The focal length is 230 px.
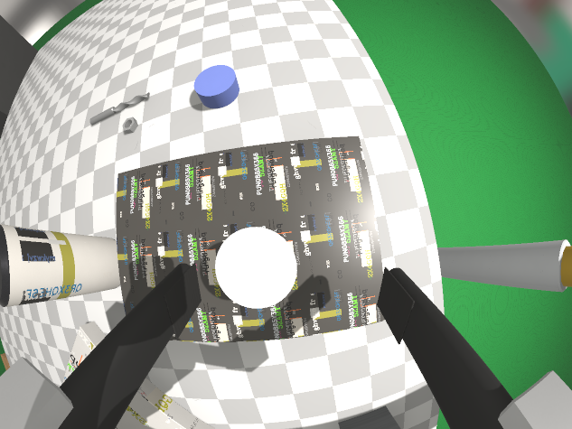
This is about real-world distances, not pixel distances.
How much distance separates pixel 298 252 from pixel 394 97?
1.161 m

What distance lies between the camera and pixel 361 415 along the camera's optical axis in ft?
0.516

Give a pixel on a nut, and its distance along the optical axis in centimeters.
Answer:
(128, 124), 19.9 centimeters

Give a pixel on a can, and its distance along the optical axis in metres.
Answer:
[53, 265], 0.090 metres

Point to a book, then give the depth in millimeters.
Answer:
(275, 198), 164 millimeters

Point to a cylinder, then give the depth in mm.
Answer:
[256, 267], 111 mm

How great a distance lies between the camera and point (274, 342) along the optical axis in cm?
17.1

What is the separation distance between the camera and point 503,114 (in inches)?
38.45

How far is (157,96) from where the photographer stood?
0.207m

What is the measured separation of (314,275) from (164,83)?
26.3cm

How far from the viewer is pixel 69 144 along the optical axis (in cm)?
20.2

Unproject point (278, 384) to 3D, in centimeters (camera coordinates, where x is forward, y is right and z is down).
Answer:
(16.5, -0.6, 15.5)

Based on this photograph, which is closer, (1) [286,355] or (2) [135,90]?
(1) [286,355]

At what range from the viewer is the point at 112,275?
155 mm

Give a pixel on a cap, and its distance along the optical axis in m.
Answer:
[217, 86], 0.182 m

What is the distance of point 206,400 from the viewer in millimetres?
161

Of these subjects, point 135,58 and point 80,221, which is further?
point 135,58

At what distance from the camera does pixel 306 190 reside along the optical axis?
0.165 m

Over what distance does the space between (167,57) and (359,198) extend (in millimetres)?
291

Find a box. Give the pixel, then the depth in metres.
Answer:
(146,400), 0.136 metres

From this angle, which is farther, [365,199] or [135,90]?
[135,90]

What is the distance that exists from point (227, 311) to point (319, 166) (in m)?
0.129

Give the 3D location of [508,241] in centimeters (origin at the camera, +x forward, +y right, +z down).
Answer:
(85.1, 129.4, 15.9)
